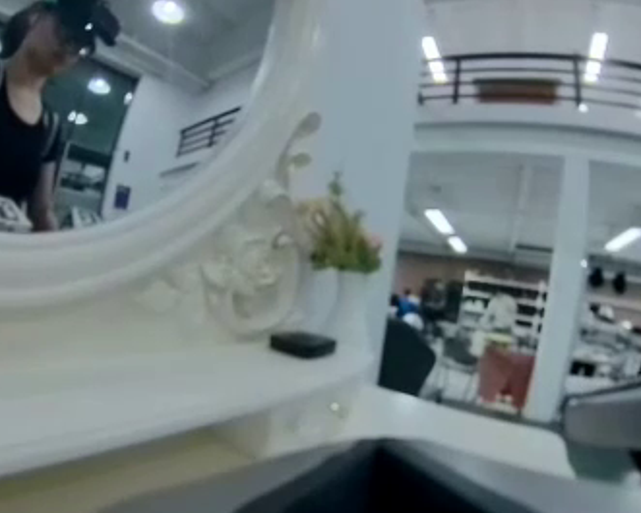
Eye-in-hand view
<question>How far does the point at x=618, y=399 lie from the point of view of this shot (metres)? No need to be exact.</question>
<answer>0.08 metres</answer>
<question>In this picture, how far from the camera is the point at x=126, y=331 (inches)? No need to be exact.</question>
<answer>10 inches</answer>
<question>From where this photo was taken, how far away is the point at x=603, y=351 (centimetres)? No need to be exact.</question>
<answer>183 centimetres</answer>
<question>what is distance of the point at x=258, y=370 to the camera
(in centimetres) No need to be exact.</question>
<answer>27 centimetres</answer>
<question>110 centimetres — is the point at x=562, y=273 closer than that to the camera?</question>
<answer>no</answer>
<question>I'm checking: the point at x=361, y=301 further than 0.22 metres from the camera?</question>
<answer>yes</answer>
